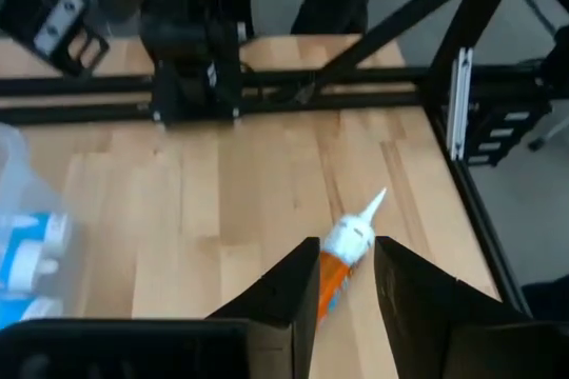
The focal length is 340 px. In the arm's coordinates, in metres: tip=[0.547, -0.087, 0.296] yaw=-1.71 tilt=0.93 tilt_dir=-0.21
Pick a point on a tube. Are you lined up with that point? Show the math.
Tube: at (341, 253)
Going straight down, the gripper lands at: (301, 366)
Error right in the image ~ 0.038 m
Error up in the image ~ 0.107 m
Image right, in the arm's axes = (cos(yaw), sin(yaw)) = (cos(-1.71), sin(-1.71)) = (-0.139, -0.990)
Image up, in the arm's axes = (-sin(yaw), cos(yaw)) = (0.990, -0.139)
Move = error right * image right + error up * image up = 0.038 * (-0.139, -0.990) + 0.107 * (0.990, -0.139) = (0.101, -0.052) m
Target = tip + move = (0.547, -0.087) + (0.101, -0.052) = (0.648, -0.139) m
Distance to move = sqrt(0.101**2 + (-0.052)**2) = 0.114 m
Lined up (within 0.02 m)? 0.114 >= 0.02, so no
